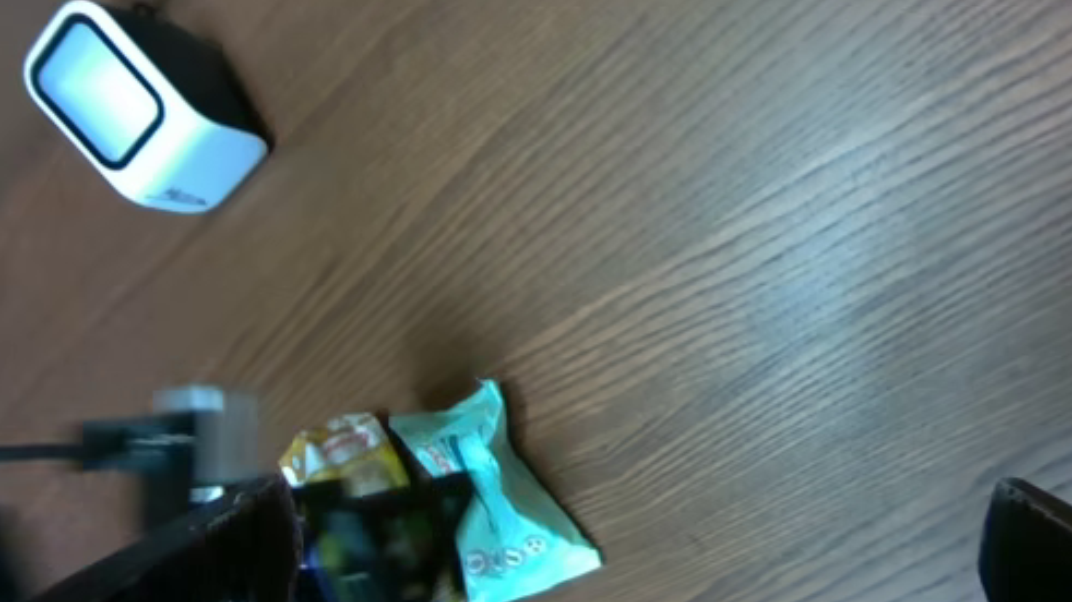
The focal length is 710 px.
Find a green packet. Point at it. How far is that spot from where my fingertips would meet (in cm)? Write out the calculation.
Where the fingertips would meet: at (633, 516), depth: about 9.5 cm
Green packet: at (522, 546), depth: about 39.3 cm
Ahead = object depth - fingertip depth = 39.3 - 9.5 = 29.8 cm
Right of the fingertips: about -6.2 cm
Down from the fingertips: about 12.6 cm
Total distance = sqrt(ahead^2 + right^2 + down^2) = sqrt(29.8^2 + (-6.2)^2 + 12.6^2) = 32.9 cm
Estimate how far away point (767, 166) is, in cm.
36.6
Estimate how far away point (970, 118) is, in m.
0.33
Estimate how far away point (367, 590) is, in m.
0.29
